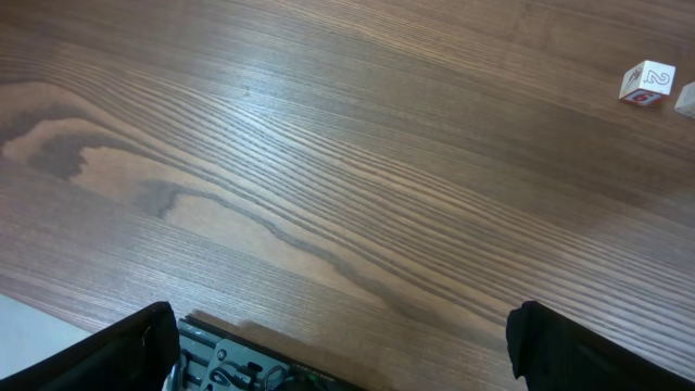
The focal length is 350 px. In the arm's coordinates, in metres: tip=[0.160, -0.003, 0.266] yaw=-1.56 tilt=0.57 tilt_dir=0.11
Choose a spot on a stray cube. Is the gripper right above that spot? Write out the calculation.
Stray cube: pixel (647, 80)
Spot straight below the gripper: (363, 258)
Gap right in the picture ~ 0.280 m
Gap up in the picture ~ 0.179 m
Picture right, in the arm's axes = (cos(yaw), sin(yaw)) = (cos(-1.56), sin(-1.56)) = (0.011, -1.000)
Picture up, in the arm's axes = (-sin(yaw), cos(yaw)) = (1.000, 0.011)
Move = gap right * picture right + gap up * picture up = 0.280 * (0.011, -1.000) + 0.179 * (1.000, 0.011) = (0.182, -0.278) m
Goal = tip + move = (0.160, -0.003) + (0.182, -0.278) = (0.342, -0.281) m
Length of the move = sqrt(0.182**2 + (-0.278)**2) = 0.332 m
Lined up (within 0.02 m)? 0.332 >= 0.02, so no
